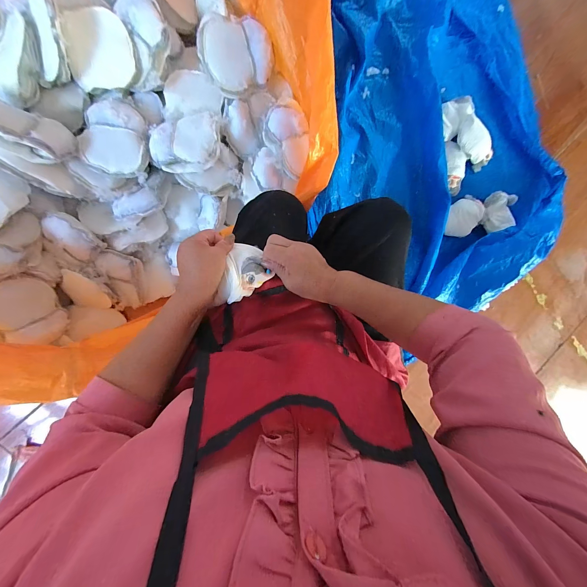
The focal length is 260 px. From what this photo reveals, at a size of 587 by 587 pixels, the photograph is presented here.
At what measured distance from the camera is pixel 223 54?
57.4 cm

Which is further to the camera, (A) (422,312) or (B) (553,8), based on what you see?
(B) (553,8)

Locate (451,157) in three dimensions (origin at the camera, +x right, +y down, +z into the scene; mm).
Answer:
(541, -465, 871)

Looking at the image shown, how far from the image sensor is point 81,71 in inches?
22.57

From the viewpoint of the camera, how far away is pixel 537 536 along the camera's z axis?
0.153 meters

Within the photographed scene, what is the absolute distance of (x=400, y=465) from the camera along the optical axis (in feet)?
0.643

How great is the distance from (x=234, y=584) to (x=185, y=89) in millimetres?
871

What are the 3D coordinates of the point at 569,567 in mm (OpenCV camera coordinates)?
(149, 148, 138)

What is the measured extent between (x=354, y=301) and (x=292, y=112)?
536mm

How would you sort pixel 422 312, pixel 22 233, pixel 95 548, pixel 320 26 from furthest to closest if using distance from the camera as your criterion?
1. pixel 22 233
2. pixel 320 26
3. pixel 422 312
4. pixel 95 548

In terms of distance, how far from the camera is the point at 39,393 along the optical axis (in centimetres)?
47.1

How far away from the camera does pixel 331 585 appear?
0.395 ft

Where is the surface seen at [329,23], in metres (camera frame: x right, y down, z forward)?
(0.069, -0.512, 0.484)

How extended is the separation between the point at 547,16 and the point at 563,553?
1.581 meters

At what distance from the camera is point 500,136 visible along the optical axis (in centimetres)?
91.1

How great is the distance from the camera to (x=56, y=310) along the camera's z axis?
636 mm

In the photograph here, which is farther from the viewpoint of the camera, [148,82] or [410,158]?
[410,158]

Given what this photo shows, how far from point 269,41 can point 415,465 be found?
0.834 metres

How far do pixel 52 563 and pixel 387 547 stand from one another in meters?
0.186

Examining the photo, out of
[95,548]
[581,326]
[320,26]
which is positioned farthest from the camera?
[581,326]

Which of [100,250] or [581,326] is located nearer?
[100,250]

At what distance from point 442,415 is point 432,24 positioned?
121.2cm

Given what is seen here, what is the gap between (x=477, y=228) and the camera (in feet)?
2.978
